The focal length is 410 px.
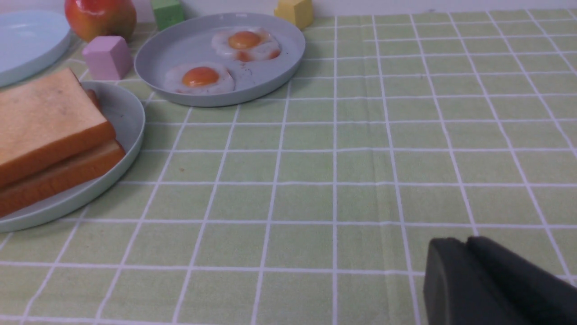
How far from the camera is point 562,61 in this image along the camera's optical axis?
42.8 cm

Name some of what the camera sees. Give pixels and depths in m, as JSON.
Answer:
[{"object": "toast", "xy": [45, 118], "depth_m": 0.334}]

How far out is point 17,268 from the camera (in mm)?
283

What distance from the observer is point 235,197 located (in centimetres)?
31.9

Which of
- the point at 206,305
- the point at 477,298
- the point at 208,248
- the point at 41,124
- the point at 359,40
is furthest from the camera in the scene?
the point at 359,40

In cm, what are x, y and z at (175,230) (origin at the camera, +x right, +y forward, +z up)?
(-8.9, 29.9, -4.4)

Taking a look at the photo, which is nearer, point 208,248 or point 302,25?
point 208,248

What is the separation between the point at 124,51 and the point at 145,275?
29.3 centimetres

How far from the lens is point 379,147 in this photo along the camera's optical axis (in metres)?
0.350

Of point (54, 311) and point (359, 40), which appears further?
point (359, 40)

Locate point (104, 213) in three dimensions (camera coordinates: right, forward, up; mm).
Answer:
(-147, 315, -34)

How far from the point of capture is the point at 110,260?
28.3 cm

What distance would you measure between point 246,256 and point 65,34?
0.407 meters

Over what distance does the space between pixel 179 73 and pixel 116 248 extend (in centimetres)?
22.5

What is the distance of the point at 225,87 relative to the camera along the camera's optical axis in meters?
0.423

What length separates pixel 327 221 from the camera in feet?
0.972

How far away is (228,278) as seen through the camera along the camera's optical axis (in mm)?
267

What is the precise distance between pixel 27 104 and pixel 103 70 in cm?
11.6
